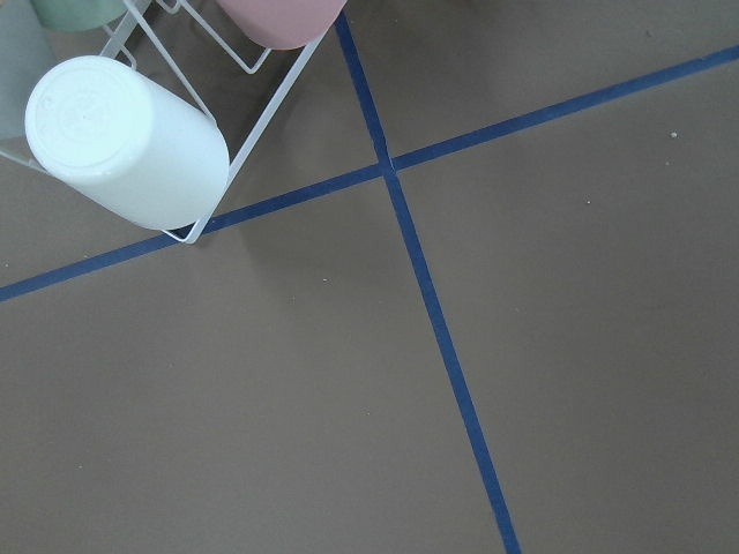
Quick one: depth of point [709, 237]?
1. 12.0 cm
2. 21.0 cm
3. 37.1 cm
3
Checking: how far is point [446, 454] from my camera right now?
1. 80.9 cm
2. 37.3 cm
2
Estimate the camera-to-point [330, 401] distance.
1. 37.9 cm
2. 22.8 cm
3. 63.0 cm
1
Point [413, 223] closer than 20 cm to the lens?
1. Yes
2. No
2
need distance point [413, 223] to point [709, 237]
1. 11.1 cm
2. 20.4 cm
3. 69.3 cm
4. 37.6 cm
2
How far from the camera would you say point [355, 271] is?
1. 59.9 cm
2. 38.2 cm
2
